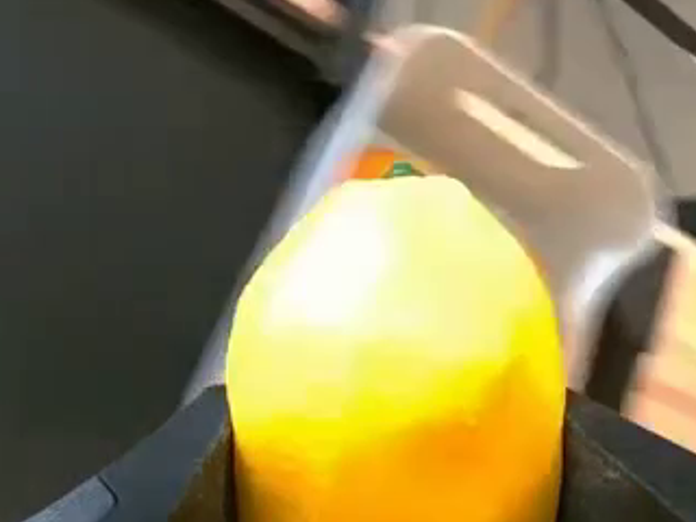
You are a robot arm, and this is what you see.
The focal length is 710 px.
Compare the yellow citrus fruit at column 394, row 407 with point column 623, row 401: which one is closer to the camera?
I'd say the yellow citrus fruit at column 394, row 407.
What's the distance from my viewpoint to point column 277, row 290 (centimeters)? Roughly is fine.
Depth: 9 centimeters.
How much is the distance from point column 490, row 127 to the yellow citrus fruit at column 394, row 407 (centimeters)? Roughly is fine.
They're about 25 centimeters apart.
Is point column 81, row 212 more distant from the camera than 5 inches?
Yes
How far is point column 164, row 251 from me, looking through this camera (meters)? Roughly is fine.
It's roughly 0.31 meters from the lens.
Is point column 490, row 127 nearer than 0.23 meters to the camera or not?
No
